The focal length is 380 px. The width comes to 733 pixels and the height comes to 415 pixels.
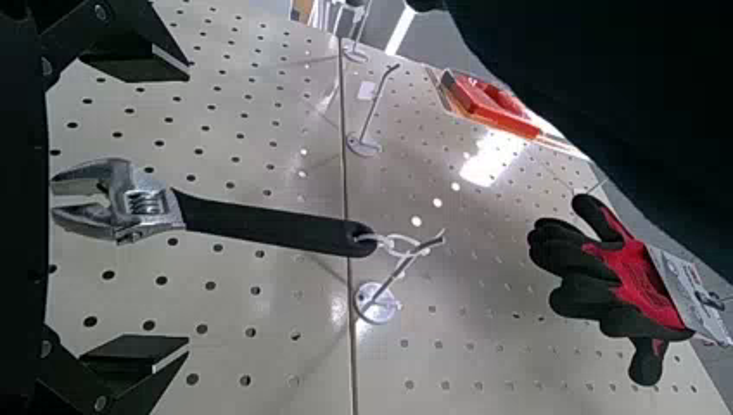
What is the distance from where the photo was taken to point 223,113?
33.9 centimetres

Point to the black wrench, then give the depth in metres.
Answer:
(260,225), 0.180 metres

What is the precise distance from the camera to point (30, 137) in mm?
66

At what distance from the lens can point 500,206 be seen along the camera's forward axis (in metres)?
0.42

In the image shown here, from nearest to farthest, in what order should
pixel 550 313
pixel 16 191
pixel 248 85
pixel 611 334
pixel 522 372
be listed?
pixel 16 191 → pixel 611 334 → pixel 522 372 → pixel 550 313 → pixel 248 85

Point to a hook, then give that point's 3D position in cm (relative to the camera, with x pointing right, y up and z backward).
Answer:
(381, 300), at (1.0, -6.9, -28.5)

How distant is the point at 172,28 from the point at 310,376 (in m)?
0.37

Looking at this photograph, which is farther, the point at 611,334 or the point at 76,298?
the point at 611,334

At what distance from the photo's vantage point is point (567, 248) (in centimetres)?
26.9

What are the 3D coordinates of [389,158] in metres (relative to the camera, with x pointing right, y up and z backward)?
(0.023, 0.055, -0.395)

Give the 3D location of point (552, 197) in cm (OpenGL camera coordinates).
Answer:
(23.5, 1.5, -47.6)

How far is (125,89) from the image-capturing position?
0.31 metres

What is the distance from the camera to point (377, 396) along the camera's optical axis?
0.24 m

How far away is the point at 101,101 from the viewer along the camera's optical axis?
11.60 inches

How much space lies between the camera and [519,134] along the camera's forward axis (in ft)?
1.14

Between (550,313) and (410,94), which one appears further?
(410,94)

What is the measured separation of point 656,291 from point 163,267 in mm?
366

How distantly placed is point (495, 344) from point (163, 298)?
0.814ft

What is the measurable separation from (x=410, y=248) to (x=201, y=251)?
0.17m
